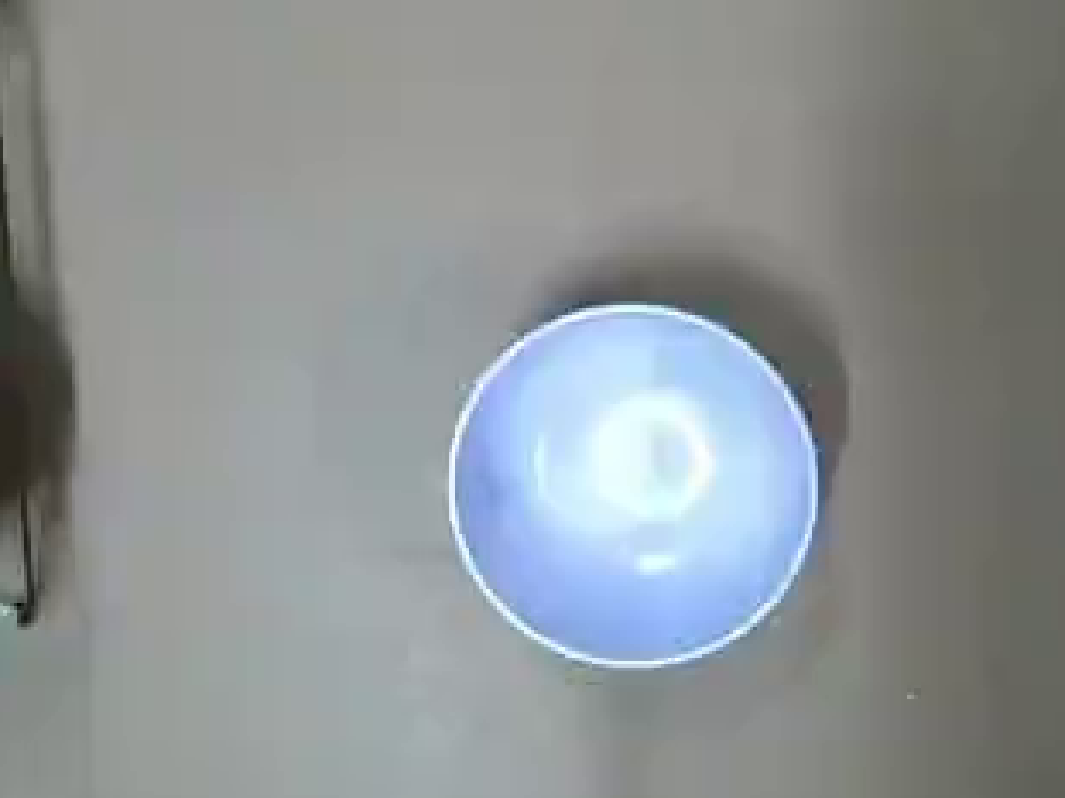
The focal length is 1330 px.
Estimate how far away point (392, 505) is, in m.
0.546
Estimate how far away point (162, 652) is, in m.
0.557
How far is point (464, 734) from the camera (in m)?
0.559
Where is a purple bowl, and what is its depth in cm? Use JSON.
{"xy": [631, 488], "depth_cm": 53.7}
